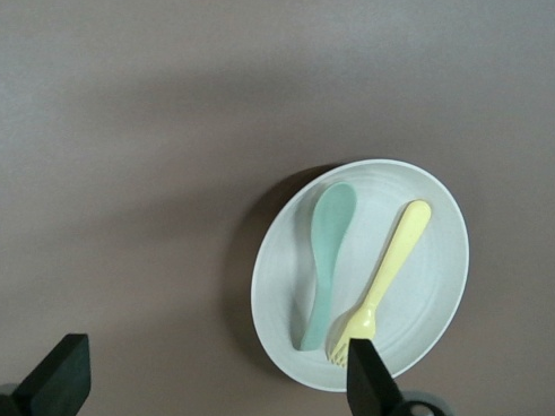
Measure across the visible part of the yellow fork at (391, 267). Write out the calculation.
Real size: about 16.0 cm
Edges: (341, 365), (425, 203)
Apparent size = sqrt((425 - 341)^2 + (365 - 203)^2) = 182 px
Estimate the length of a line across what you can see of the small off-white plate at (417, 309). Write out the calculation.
Real size: about 20.0 cm
Edges: (305, 383), (414, 166)
Apparent size = sqrt((414 - 305)^2 + (383 - 166)^2) = 243 px
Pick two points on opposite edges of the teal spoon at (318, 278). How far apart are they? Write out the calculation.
Real size: about 14.5 cm
Edges: (302, 350), (340, 182)
Apparent size = sqrt((340 - 302)^2 + (350 - 182)^2) = 172 px
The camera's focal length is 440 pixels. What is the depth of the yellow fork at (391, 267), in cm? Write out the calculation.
Depth = focal length * real size / apparent size = 440 * 16.0 / 182 = 38.7 cm
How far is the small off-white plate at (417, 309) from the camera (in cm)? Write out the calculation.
Depth = focal length * real size / apparent size = 440 * 20.0 / 243 = 36.2 cm
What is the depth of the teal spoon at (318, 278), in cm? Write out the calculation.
Depth = focal length * real size / apparent size = 440 * 14.5 / 172 = 37.1 cm
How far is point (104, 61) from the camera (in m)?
0.29
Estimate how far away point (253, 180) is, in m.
0.34
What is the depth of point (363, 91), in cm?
35.4
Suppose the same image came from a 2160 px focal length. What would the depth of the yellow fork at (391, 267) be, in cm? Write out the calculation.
Depth = focal length * real size / apparent size = 2160 * 16.0 / 182 = 189.9 cm
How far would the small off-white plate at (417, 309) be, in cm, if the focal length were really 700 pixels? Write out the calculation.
Depth = focal length * real size / apparent size = 700 * 20.0 / 243 = 57.6 cm
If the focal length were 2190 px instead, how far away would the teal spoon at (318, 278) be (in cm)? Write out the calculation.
Depth = focal length * real size / apparent size = 2190 * 14.5 / 172 = 184.6 cm
